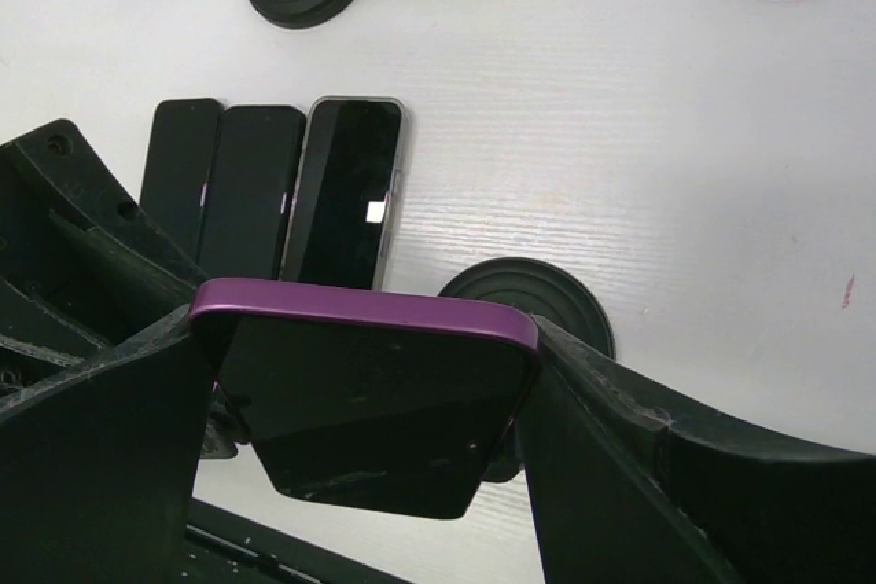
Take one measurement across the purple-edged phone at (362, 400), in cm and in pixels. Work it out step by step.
True span ≈ 6.7 cm
Endpoints: (221, 386), (512, 415)
Span in the image = √((512 − 221)² + (415 − 386)²) = 292 px
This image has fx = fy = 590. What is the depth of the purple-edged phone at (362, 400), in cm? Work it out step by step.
Depth = focal length × true span ÷ span in the image = 590 × 6.7 ÷ 292 = 13.5 cm
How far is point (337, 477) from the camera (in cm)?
18.0
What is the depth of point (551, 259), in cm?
35.4
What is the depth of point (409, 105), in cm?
40.6
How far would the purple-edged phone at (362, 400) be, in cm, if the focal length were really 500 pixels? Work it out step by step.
Depth = focal length × true span ÷ span in the image = 500 × 6.7 ÷ 292 = 11.5 cm
